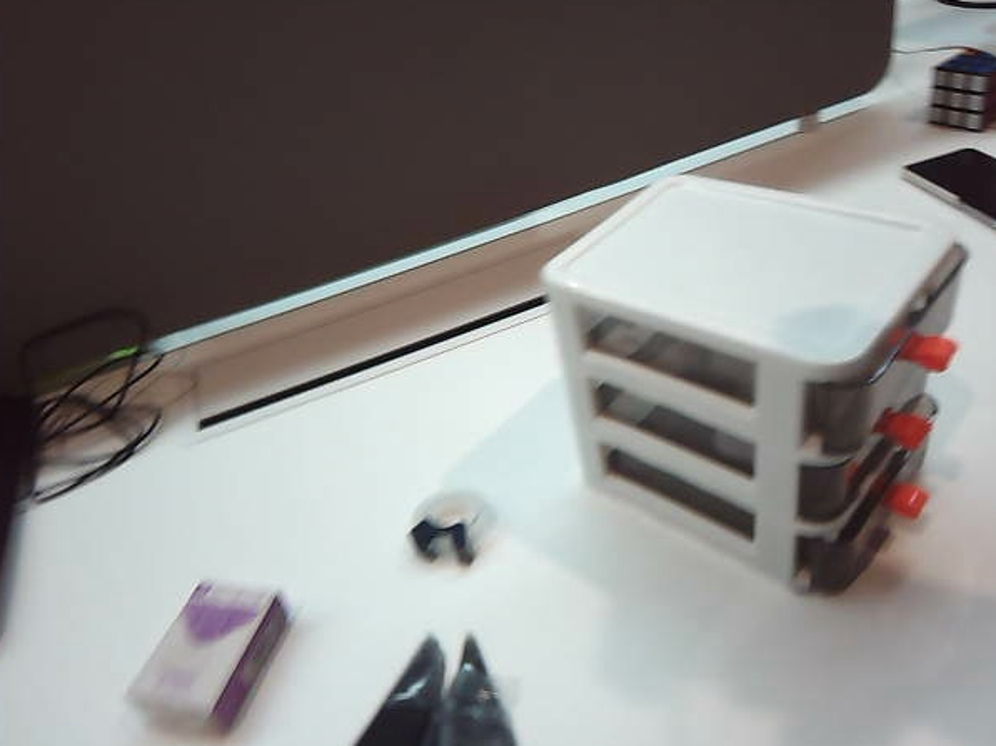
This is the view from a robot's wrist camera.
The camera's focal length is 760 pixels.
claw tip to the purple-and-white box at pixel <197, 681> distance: 0.360 metres
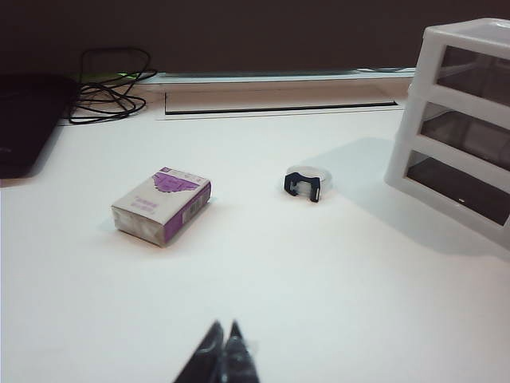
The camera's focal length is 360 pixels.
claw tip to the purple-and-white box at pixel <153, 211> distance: 0.224 metres
